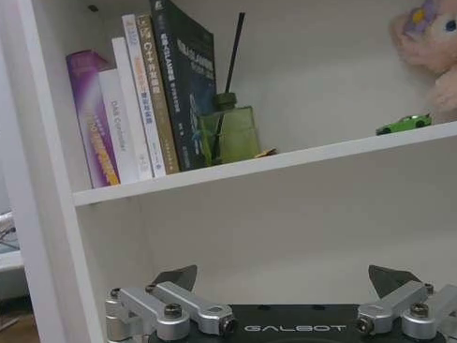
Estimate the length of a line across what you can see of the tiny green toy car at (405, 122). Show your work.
Physical size ≈ 7.9 cm
Opposite edges: (378, 128), (431, 118)
Size in the image = √((431 − 378)² + (128 − 118)²) = 54 px
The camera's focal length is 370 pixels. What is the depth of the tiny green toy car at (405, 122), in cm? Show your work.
Depth = focal length × physical size ÷ size in the image = 370 × 7.9 ÷ 54 = 54.1 cm
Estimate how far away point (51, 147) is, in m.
0.486
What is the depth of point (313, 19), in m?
0.706
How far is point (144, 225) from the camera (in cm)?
73.2
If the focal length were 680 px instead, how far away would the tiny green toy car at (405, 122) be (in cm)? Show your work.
Depth = focal length × physical size ÷ size in the image = 680 × 7.9 ÷ 54 = 99.5 cm
